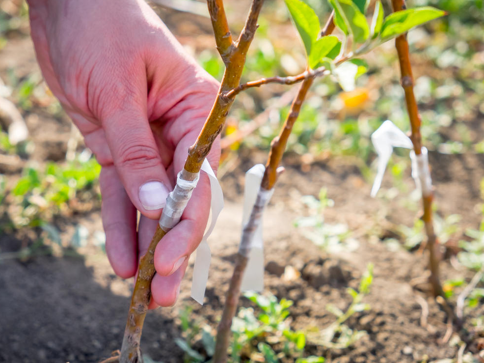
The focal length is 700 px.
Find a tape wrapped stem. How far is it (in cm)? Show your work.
Location: (254, 221)
Endpoints: (240, 254), (266, 189)
Size in pixels = sqrt((266 - 240)^2 + (254 - 189)^2) = 70 px
Physical size: about 4.1 cm
Distance = focal length * physical size / size in pixels = 700 * 4.1 / 70 = 41.0 cm
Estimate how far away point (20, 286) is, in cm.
51.8
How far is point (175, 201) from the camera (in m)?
0.358
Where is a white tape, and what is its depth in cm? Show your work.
Location: (203, 244)
Endpoints: (197, 301), (206, 159)
Size in pixels = sqrt((206 - 197)^2 + (301 - 159)^2) = 142 px
Physical size: about 7.7 cm
Distance = focal length * physical size / size in pixels = 700 * 7.7 / 142 = 38.0 cm
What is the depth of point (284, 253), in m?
0.557
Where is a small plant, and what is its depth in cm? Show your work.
Location: (339, 326)
Endpoints: (327, 347), (372, 265)
Size in pixels = sqrt((372 - 327)^2 + (347 - 265)^2) = 94 px
Physical size: about 6.3 cm
Distance = focal length * physical size / size in pixels = 700 * 6.3 / 94 = 46.9 cm
